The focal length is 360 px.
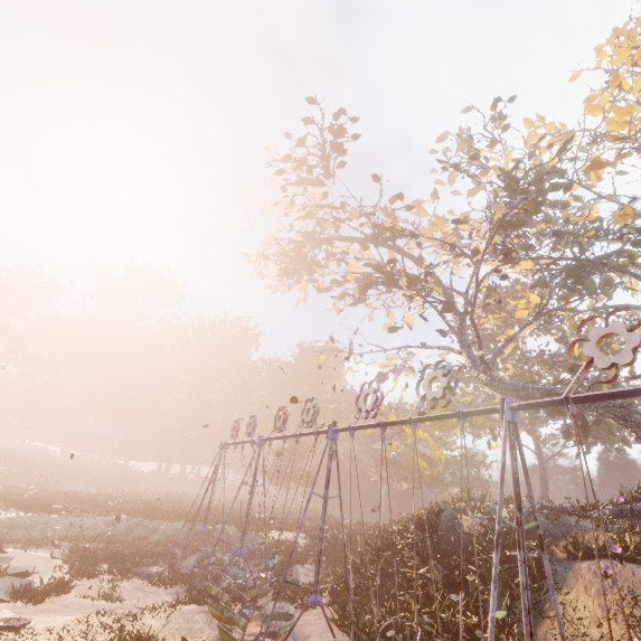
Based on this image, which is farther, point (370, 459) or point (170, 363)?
point (170, 363)

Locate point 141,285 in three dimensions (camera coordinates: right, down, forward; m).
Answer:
(-35.40, -6.73, 71.86)

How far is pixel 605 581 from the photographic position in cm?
1035

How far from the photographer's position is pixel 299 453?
144 ft

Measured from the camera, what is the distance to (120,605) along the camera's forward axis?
11.8 m

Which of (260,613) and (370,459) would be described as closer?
(260,613)

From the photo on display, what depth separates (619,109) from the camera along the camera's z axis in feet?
65.7

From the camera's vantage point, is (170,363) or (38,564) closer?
(38,564)

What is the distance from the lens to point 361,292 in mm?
21340

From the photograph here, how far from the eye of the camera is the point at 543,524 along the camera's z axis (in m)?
14.2

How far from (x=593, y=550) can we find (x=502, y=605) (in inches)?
177

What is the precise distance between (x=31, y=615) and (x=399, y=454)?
166 feet

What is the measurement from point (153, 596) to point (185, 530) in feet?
37.0

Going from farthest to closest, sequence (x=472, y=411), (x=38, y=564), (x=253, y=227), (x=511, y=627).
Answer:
1. (x=253, y=227)
2. (x=38, y=564)
3. (x=511, y=627)
4. (x=472, y=411)

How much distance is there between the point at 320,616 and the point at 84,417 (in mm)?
71106

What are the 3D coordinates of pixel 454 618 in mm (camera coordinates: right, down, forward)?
(4424, 9808, 11371)

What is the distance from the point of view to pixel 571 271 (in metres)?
17.5

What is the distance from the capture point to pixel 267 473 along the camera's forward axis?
4346 cm

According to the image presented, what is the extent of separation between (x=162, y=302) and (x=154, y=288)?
128 inches

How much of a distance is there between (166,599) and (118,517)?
16.6ft

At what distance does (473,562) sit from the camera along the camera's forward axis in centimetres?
1299

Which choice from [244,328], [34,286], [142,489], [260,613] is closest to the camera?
[260,613]

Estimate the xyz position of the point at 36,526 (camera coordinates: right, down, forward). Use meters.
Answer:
(-15.70, 11.42, 19.70)
